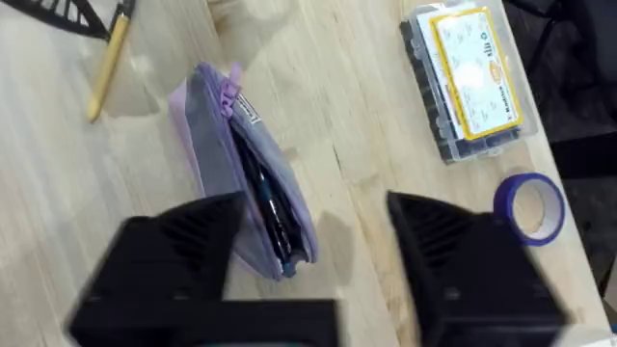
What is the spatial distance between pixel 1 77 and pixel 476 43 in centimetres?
52.3

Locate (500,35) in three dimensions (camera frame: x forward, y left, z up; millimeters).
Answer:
(467, -249, 177)

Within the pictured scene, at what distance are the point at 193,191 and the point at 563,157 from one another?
54.63 inches

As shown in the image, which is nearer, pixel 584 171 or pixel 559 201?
pixel 559 201

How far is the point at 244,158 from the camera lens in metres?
0.331

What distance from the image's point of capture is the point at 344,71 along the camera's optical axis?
1.427 feet

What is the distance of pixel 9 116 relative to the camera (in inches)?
13.29

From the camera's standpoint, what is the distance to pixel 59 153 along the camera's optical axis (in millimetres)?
346

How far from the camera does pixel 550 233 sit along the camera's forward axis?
47.5 centimetres

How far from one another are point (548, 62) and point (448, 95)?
1500 millimetres

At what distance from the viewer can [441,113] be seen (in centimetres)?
43.6

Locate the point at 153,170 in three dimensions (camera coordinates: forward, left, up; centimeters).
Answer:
(36.8, 16.6, -0.2)

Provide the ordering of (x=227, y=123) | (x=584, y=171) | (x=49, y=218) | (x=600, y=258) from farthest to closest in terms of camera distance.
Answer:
(x=600, y=258) → (x=584, y=171) → (x=49, y=218) → (x=227, y=123)

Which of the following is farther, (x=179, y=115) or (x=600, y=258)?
(x=600, y=258)

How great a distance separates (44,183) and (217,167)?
0.571 feet

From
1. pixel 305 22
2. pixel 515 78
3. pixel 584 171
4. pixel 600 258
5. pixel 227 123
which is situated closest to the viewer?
pixel 227 123

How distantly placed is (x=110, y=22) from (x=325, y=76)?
0.238m

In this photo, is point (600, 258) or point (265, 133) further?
point (600, 258)

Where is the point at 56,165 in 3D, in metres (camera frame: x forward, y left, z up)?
(0.345, 0.251, 0.003)

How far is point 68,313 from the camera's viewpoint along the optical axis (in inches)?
13.29

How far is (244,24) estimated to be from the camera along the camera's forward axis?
1.332 feet

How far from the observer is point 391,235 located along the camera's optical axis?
434 mm

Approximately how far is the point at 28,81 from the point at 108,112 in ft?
0.249
